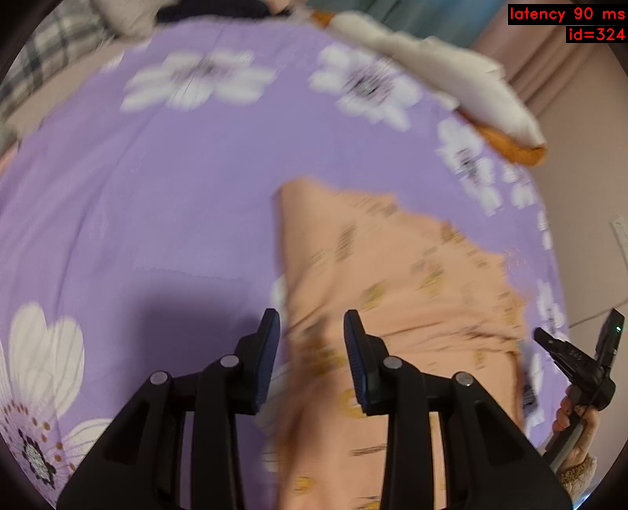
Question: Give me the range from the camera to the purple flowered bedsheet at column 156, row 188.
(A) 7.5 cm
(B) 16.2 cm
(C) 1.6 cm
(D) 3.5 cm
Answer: (B)

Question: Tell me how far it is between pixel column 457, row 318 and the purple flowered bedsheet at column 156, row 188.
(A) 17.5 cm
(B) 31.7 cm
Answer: (B)

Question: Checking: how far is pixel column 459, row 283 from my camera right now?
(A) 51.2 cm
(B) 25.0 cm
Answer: (B)

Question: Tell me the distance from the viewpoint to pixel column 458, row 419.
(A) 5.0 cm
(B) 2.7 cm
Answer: (A)

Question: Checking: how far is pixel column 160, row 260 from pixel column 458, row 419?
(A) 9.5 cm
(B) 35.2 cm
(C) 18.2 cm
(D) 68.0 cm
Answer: (C)

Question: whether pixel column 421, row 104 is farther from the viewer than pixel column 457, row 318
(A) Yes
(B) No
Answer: (A)

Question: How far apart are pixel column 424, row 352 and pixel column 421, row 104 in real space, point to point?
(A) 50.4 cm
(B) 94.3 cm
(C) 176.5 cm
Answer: (A)

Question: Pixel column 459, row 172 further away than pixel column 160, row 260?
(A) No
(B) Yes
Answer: (B)

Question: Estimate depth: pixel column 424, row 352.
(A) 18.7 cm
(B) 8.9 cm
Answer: (A)

